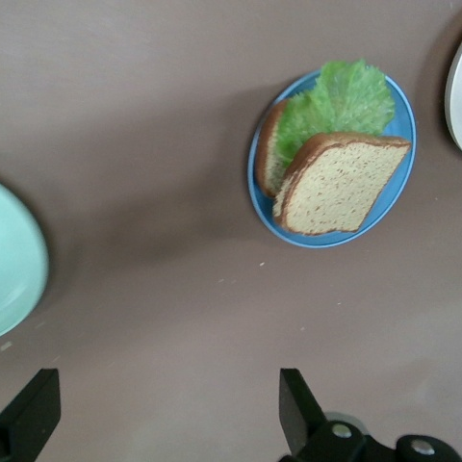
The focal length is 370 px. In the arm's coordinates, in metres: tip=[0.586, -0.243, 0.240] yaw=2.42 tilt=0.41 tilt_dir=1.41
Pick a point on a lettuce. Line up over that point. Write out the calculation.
Lettuce: pixel (350, 100)
Spot straight below the gripper: (128, 196)
Gap right in the picture ≈ 0.216 m
Gap up in the picture ≈ 0.091 m
Picture right, in the arm's axes = (cos(yaw), sin(yaw)) = (cos(2.42), sin(2.42)) = (-0.751, 0.661)
Picture up, in the arm's axes = (-sin(yaw), cos(yaw)) = (-0.661, -0.751)
Move = gap right · picture right + gap up · picture up = 0.216 · (-0.751, 0.661) + 0.091 · (-0.661, -0.751) = (-0.222, 0.074) m
Goal = tip + move = (0.586, -0.243) + (-0.222, 0.074) = (0.364, -0.169) m
Length of the move = √((-0.222)² + 0.074²) = 0.234 m
Already lined up (within 0.02 m)? 0.234 ≥ 0.02, so no
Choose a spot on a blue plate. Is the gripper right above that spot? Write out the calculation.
Blue plate: pixel (401, 125)
Spot straight below the gripper: (128, 196)
Gap right in the picture ≈ 0.306 m
Gap up in the picture ≈ 0.059 m
Picture right, in the arm's axes = (cos(yaw), sin(yaw)) = (cos(2.42), sin(2.42)) = (-0.751, 0.661)
Picture up, in the arm's axes = (-sin(yaw), cos(yaw)) = (-0.661, -0.751)
Move = gap right · picture right + gap up · picture up = 0.306 · (-0.751, 0.661) + 0.059 · (-0.661, -0.751) = (-0.269, 0.158) m
Goal = tip + move = (0.586, -0.243) + (-0.269, 0.158) = (0.317, -0.085) m
Length of the move = √((-0.269)² + 0.158²) = 0.312 m
Lined up (within 0.02 m)? 0.312 ≥ 0.02, so no
